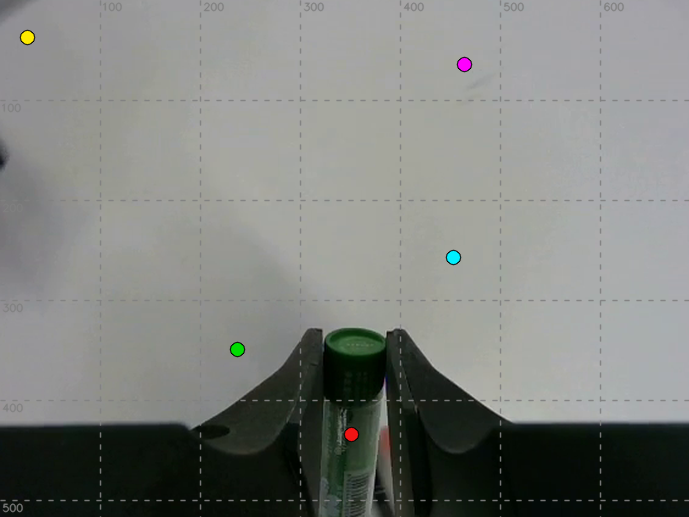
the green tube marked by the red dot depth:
0.13 m
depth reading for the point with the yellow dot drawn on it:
0.43 m
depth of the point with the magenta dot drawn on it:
0.39 m
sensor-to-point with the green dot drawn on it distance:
0.34 m
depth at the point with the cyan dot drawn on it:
0.34 m
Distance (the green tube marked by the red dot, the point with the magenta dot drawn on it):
0.35 m
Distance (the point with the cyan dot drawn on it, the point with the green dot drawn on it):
0.17 m
